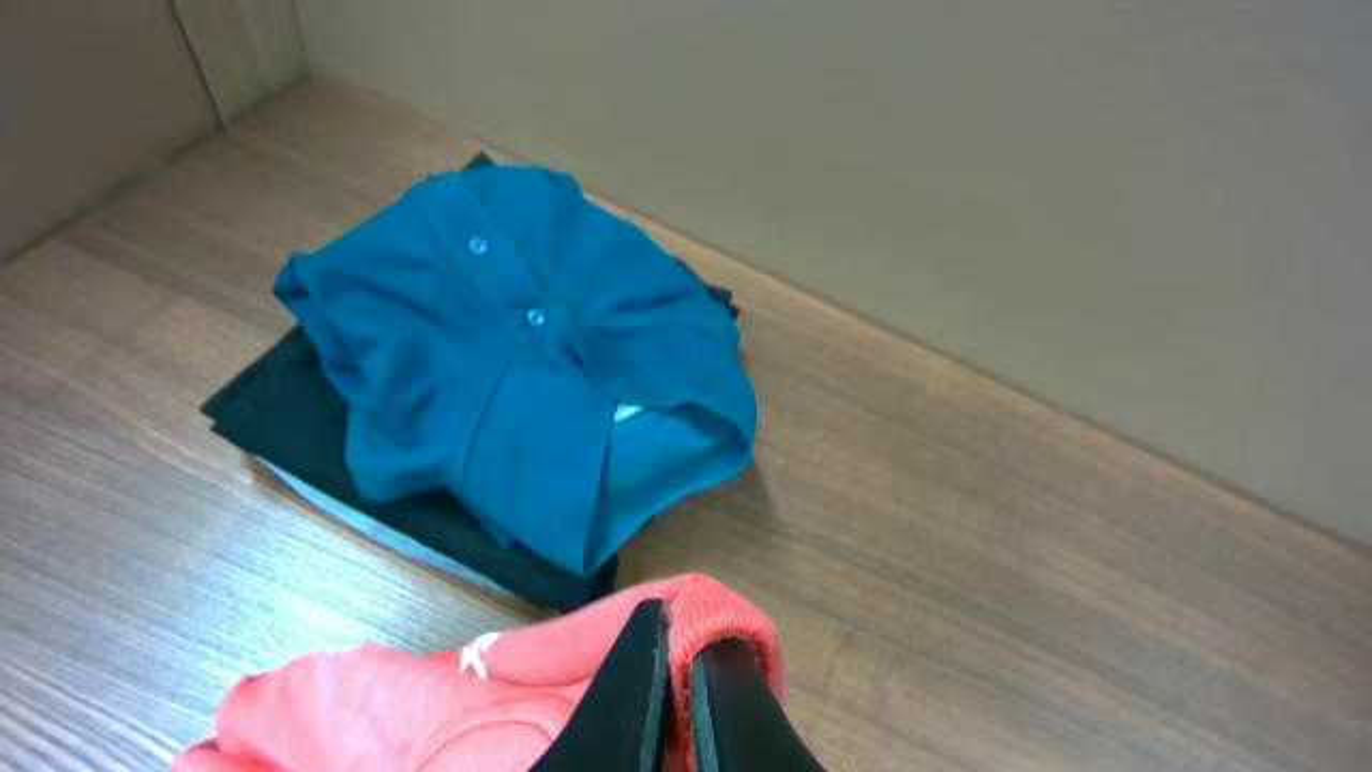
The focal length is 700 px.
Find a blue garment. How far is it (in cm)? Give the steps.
Position in the image: (502, 314)
Endpoints: (417, 185), (625, 540)
Size in the image = √((625 − 417)² + (540 − 185)²) = 411 px
True size ≈ 26.3 cm
Distance from the camera = focal length × true size / size in the image = 700 × 26.3 / 411 = 44.8 cm
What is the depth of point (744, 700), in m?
0.066
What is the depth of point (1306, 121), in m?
0.396
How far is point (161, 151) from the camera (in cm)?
56.2
